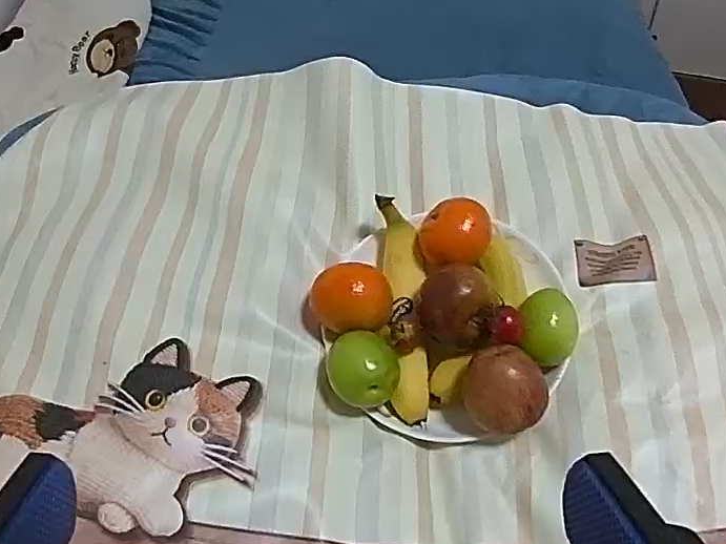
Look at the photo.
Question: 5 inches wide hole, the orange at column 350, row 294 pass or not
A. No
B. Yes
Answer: B

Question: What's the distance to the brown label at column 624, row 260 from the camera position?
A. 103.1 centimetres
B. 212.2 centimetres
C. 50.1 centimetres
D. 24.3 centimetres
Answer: C

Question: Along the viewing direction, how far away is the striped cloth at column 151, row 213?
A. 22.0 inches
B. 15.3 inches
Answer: A

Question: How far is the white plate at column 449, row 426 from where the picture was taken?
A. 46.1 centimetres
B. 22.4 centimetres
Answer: A

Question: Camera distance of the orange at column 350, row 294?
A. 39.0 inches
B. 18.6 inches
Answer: B

